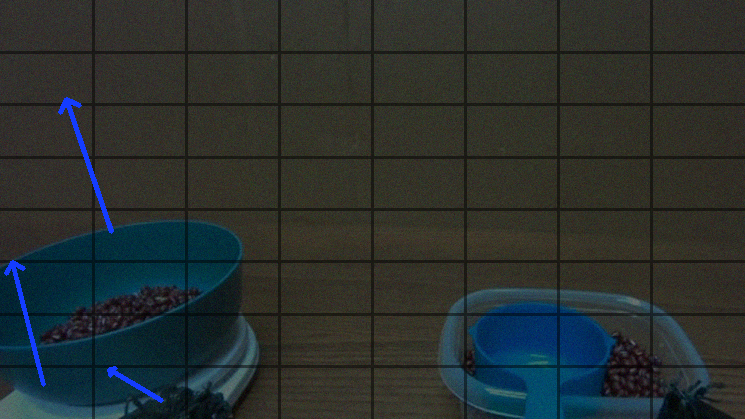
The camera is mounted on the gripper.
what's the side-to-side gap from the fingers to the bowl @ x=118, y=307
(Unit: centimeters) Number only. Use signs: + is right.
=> -23.6
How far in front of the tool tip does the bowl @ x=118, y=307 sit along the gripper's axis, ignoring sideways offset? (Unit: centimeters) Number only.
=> 21.2
